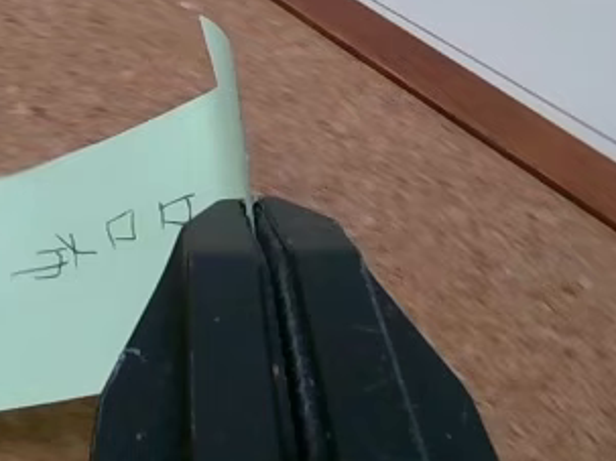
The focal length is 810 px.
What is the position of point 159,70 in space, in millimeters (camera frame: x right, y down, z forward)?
(-34, -37, 182)

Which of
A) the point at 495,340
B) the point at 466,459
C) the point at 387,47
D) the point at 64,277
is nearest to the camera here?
the point at 466,459

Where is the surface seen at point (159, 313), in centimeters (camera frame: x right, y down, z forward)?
(-1.4, 0.8, 7.4)

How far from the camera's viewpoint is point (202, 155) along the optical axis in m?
0.124

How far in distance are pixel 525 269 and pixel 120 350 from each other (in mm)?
86

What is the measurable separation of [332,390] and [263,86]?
0.130 m

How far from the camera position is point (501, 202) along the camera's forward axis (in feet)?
0.583

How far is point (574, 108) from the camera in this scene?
0.714 ft

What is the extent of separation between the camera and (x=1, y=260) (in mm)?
128

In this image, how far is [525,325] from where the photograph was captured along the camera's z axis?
0.157 meters

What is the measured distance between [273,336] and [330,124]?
116 millimetres

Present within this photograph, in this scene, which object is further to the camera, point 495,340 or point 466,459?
point 495,340

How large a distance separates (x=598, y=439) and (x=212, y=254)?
9.3 centimetres

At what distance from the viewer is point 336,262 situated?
8.0 centimetres

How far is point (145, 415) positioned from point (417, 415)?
0.84 inches

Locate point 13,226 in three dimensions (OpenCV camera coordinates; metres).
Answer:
(-0.051, 0.000, 0.133)

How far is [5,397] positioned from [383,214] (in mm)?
84

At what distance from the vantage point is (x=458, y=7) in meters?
0.238

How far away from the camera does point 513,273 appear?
16.5cm

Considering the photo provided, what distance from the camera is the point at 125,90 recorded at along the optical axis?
175 mm

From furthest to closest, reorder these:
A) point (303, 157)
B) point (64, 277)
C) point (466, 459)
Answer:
1. point (303, 157)
2. point (64, 277)
3. point (466, 459)

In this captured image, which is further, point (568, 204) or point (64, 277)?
point (568, 204)

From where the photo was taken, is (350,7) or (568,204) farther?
(350,7)
